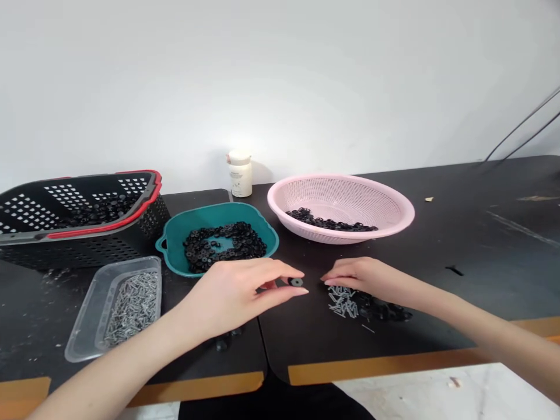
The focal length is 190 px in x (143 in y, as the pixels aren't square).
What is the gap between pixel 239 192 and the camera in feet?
1.87

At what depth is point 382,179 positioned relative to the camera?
0.80 meters

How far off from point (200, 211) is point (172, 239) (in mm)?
110

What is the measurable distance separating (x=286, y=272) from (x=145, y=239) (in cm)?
29.8

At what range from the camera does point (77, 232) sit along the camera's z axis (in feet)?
0.69

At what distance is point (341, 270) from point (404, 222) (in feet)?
0.58

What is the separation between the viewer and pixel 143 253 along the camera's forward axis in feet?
1.06

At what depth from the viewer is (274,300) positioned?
182 millimetres

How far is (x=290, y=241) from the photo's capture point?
45.0 centimetres

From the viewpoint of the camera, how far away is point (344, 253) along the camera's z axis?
1.494 feet

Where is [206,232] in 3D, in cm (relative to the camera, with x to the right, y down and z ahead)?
(-18.2, 7.6, 43.3)

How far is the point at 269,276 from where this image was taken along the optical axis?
0.560ft

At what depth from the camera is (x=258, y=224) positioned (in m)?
0.42

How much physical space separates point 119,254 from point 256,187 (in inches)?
17.45

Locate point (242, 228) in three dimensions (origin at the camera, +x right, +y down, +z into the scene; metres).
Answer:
(-0.092, 0.058, 0.441)

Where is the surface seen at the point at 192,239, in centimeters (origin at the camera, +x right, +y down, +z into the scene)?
(-20.6, 9.5, 40.7)

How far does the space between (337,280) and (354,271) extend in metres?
0.04
